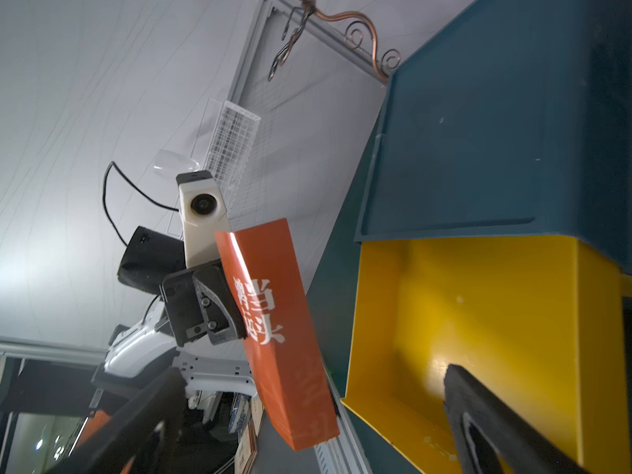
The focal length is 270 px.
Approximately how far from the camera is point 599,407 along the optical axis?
153 millimetres

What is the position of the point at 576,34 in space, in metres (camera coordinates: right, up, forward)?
(0.161, 0.117, 0.169)

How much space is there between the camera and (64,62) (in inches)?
22.20

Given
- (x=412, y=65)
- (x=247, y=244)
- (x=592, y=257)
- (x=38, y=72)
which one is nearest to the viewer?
(x=247, y=244)

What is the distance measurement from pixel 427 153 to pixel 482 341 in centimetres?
15.9

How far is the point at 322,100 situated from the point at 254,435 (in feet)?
3.235

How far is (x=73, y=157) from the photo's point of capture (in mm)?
622

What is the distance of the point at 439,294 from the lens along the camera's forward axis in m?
0.274

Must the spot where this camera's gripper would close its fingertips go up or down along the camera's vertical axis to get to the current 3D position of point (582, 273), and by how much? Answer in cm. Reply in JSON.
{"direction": "up", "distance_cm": 3.0}

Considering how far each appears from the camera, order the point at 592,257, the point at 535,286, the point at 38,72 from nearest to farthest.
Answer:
the point at 592,257, the point at 535,286, the point at 38,72

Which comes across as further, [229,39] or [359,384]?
[229,39]

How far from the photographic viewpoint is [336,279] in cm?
72.6

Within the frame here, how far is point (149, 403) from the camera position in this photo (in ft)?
0.271

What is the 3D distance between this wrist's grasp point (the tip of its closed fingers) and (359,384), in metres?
0.211

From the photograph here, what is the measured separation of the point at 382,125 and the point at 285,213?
534mm

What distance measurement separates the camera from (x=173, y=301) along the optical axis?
21.4 centimetres

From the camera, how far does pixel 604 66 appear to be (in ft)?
0.549

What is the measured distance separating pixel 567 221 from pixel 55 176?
91.7cm

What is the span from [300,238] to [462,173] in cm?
67.2

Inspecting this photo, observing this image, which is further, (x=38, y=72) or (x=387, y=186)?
(x=38, y=72)

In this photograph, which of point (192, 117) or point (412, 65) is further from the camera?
point (192, 117)

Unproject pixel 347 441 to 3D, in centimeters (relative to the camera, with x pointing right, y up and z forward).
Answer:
(5.9, -36.3, 51.2)

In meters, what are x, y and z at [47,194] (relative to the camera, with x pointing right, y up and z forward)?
(-0.667, 0.098, 0.631)

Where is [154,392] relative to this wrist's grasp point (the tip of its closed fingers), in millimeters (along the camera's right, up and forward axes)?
(-50, 2, -10)

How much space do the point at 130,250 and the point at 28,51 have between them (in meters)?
0.645

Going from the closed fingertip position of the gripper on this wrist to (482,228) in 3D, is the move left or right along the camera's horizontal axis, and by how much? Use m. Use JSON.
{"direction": "right", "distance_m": 0.106}

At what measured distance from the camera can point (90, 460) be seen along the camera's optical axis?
64 millimetres
